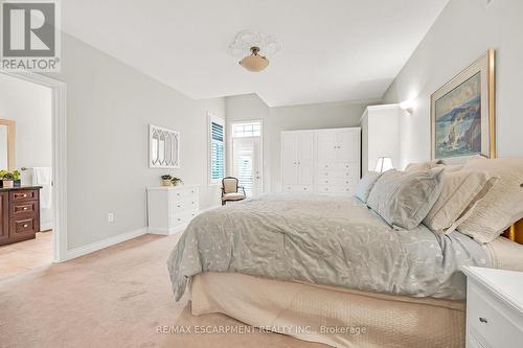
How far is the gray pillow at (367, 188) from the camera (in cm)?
250.4
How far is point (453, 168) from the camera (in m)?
1.683
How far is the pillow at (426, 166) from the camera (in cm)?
224.5
